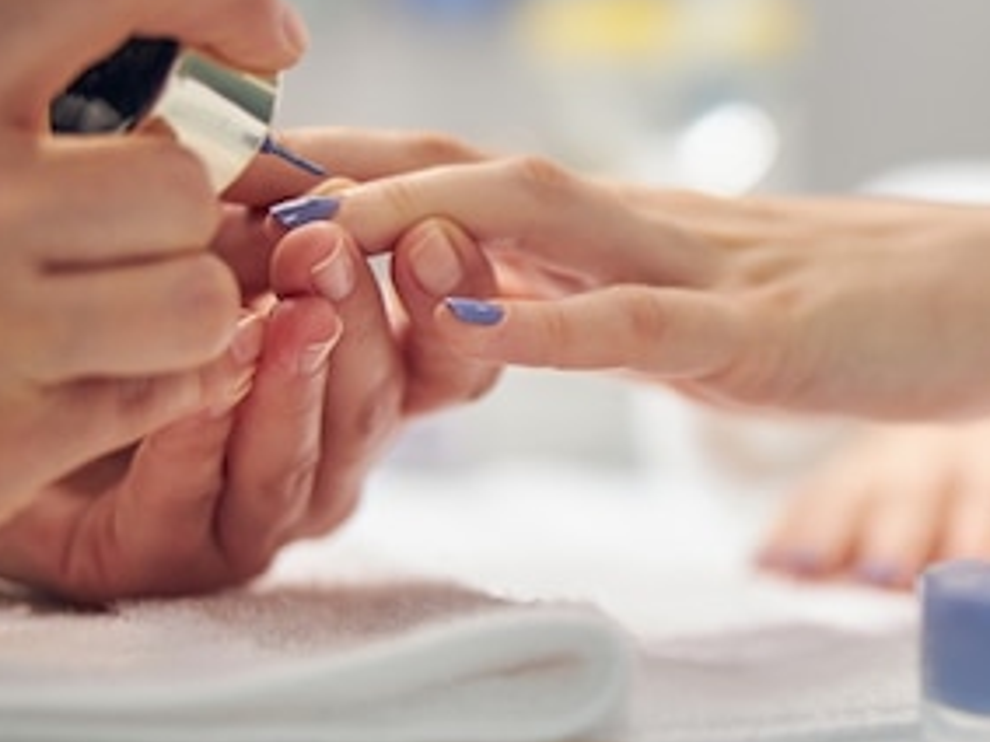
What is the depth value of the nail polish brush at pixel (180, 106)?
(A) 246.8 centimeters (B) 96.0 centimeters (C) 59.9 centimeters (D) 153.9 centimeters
C
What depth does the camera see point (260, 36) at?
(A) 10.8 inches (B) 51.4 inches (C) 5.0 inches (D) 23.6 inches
D
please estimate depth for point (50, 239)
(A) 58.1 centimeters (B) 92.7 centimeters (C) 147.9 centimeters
A
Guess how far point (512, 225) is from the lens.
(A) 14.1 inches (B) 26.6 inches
B
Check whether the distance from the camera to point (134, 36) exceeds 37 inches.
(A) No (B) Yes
A
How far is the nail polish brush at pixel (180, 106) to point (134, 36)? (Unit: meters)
0.014 meters
